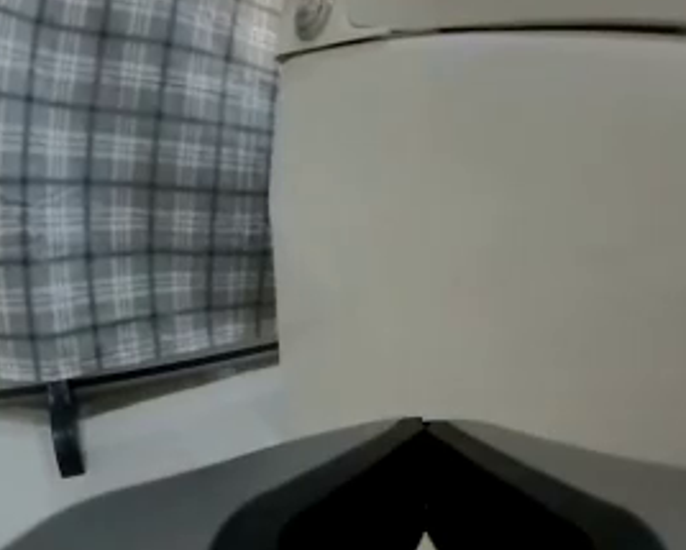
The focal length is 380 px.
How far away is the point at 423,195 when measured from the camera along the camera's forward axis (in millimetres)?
223

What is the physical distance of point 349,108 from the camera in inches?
10.21

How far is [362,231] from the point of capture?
0.271 metres

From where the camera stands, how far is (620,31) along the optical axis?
0.402 ft

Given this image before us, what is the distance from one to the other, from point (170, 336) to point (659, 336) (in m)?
0.504

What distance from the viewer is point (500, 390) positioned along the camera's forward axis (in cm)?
20.9

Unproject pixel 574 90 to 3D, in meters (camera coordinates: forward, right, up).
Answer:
(0.143, 0.104, 0.084)

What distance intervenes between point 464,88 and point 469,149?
0.114 feet

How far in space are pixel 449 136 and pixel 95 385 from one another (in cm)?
49.5

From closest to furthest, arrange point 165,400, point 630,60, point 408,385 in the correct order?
point 630,60
point 408,385
point 165,400

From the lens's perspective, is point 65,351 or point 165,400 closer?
point 65,351

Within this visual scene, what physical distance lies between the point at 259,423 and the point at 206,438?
7.0 cm

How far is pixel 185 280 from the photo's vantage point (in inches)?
19.00

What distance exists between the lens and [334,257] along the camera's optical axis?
0.300 metres

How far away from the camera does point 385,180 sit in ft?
0.806

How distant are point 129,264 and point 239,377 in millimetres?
222

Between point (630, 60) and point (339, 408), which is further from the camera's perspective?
point (339, 408)

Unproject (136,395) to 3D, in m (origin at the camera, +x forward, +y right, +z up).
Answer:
(0.475, -0.268, -0.157)

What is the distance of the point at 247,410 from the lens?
1.626ft

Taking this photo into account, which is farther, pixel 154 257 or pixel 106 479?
pixel 154 257

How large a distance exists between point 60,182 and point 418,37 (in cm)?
38.2

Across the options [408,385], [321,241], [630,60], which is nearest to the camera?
[630,60]

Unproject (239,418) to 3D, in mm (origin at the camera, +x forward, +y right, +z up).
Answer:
(480, -134, -182)
